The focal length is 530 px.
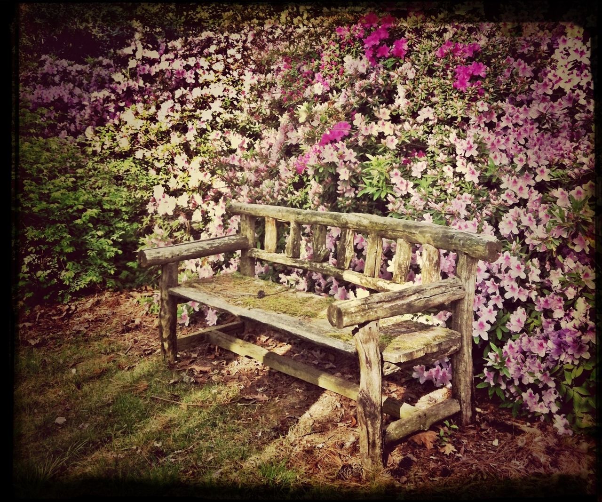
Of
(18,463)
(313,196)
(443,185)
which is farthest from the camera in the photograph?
(313,196)

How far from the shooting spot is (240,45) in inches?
176

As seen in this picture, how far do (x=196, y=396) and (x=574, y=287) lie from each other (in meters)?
2.38

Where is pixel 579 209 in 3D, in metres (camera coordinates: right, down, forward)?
(1.47, -0.22, 2.82)

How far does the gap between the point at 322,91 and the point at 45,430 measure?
2.94 m

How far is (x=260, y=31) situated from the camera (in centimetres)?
422

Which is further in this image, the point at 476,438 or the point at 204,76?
the point at 204,76

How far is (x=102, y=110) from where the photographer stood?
4848 millimetres

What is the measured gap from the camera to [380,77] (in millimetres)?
3707

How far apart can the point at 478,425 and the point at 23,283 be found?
3893 millimetres

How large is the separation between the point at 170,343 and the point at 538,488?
2.58 meters

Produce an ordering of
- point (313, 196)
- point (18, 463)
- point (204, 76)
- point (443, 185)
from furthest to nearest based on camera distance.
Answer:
point (204, 76) > point (313, 196) > point (443, 185) > point (18, 463)

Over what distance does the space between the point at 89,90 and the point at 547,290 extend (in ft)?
13.3

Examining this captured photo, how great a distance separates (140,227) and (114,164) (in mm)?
638

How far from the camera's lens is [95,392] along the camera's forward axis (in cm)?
361

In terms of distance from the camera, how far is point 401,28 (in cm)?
361

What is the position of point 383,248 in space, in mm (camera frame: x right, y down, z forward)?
(561, -19, 3631)

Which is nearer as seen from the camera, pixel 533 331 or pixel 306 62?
pixel 533 331

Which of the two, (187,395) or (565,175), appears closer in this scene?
(565,175)

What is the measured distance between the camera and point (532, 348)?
295cm

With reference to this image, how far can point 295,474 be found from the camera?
2740mm

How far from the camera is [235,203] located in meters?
4.23

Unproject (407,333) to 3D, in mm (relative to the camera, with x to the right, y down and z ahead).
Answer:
(590, 456, 2955)
